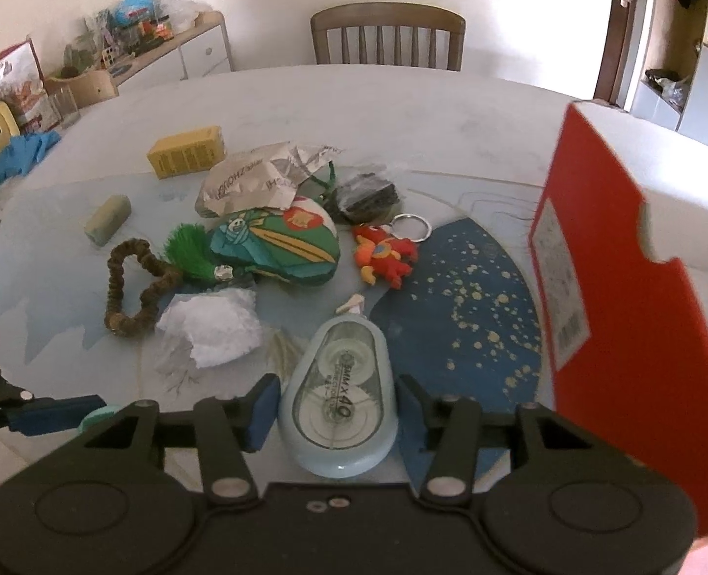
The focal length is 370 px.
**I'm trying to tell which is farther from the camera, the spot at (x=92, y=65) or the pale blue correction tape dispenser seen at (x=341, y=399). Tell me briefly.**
The spot at (x=92, y=65), I'd say.

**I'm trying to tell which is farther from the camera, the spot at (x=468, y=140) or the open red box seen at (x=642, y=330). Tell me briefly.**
The spot at (x=468, y=140), I'd say.

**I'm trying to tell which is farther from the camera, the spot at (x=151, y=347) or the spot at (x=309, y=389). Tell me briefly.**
The spot at (x=151, y=347), I'd say.

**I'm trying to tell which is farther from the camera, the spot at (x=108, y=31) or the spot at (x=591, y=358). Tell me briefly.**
The spot at (x=108, y=31), I'd say.

